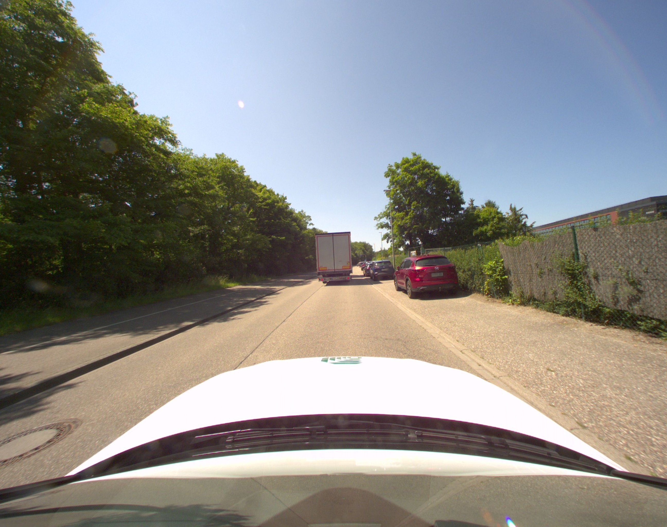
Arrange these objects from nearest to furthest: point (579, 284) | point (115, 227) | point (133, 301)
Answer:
point (579, 284) → point (115, 227) → point (133, 301)

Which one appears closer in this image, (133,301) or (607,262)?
(607,262)

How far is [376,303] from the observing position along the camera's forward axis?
9.14 meters

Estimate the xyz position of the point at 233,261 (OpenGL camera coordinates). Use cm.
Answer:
(-1185, 1, -2818)

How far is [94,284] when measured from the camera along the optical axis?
1216 cm

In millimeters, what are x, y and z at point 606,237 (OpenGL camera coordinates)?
(4608, 418, -4283)

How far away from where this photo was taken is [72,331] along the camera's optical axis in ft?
22.8

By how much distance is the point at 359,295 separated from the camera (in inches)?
458

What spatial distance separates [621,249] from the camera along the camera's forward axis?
4059mm

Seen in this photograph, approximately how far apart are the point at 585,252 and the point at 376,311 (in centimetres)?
491

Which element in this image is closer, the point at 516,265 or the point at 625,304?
the point at 625,304

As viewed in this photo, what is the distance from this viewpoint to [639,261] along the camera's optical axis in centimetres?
383

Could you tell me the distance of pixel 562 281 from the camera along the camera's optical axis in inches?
204

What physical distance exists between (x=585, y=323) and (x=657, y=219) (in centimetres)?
207

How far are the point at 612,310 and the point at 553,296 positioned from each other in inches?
44.8

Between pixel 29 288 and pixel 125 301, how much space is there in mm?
2982

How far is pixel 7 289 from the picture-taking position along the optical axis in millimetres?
9270

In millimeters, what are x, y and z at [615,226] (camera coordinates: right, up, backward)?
(4585, 583, -4122)

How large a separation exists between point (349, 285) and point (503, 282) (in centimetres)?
1040

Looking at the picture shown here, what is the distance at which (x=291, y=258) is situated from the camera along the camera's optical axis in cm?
4721

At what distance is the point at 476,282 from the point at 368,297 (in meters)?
4.17

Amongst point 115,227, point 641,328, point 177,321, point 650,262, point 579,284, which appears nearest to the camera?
point 650,262

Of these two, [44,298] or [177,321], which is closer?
[177,321]
